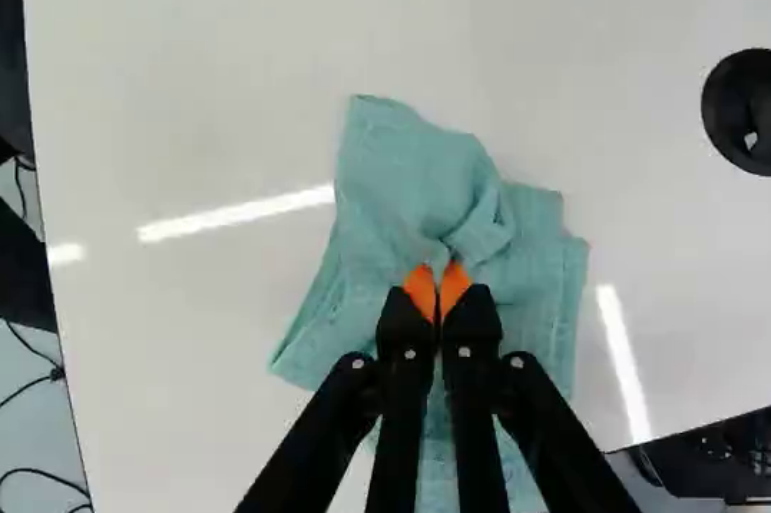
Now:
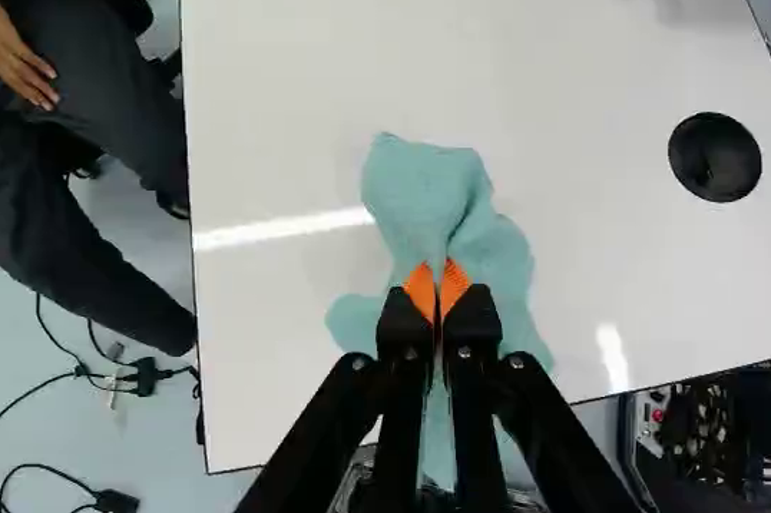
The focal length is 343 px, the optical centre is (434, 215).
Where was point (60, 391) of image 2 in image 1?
[38, 396]
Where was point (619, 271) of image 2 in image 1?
[634, 278]
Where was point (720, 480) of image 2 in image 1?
[727, 454]
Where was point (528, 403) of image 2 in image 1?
on the gripper
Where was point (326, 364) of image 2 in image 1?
[237, 425]
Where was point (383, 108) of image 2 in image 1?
[296, 63]
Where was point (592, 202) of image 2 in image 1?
[595, 183]
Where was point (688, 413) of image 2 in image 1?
hidden
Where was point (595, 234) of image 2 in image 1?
[599, 227]
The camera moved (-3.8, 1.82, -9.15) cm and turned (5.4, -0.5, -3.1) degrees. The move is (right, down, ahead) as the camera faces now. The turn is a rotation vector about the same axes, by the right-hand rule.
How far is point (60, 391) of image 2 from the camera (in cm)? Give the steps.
Match in image 1: (38, 396)
Lens distortion: too large to triangulate
Depth by eye ≈ 103.3 cm
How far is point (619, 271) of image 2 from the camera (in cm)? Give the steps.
Match in image 1: (634, 278)
Lens distortion: small
With the camera's turn undone = (634, 278) rotated by (-5.4, 0.5, 3.1) degrees = (638, 324)
Shift in y = 324 − 271 = 53 px
Pixels from centre = 324 − 215 = 109 px
Depth = (focal length × move down − pixels from centre × move ahead) / shift = (343 × 1.82 − 109 × (-9.15)) / 53 = (624.26 − (-997.35)) / 53 = 1621.61 / 53 = 30.6 cm
